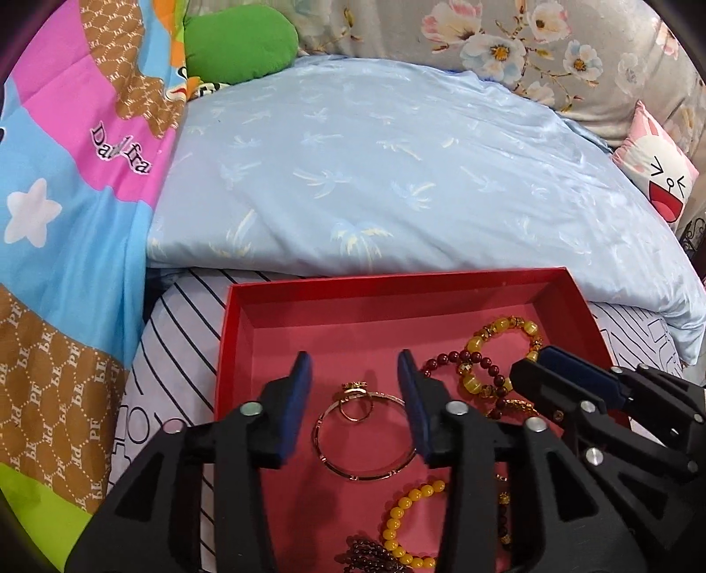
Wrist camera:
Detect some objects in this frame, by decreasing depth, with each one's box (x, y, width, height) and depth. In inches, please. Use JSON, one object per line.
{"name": "light blue blanket", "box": [148, 58, 558, 304], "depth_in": 9.0}
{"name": "red box", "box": [216, 269, 396, 304], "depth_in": 7.0}
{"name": "dark red bead bracelet", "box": [421, 349, 90, 71], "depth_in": 6.3}
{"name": "gold bangle", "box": [312, 381, 104, 100], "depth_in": 6.0}
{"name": "gold ring", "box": [337, 381, 37, 42], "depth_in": 6.0}

